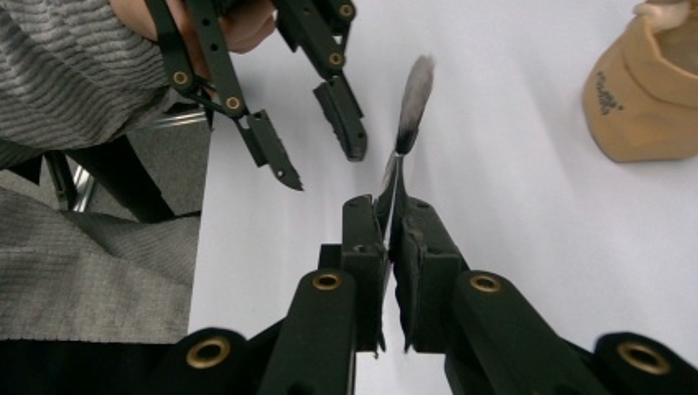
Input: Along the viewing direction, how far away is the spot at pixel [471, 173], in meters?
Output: 0.256
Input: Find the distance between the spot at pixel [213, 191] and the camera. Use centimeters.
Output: 28.4
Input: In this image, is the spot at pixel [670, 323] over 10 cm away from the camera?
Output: yes
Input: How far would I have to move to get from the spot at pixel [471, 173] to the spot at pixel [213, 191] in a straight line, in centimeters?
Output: 19.8
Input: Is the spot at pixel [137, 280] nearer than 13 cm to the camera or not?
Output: no
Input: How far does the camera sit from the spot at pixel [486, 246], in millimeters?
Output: 228
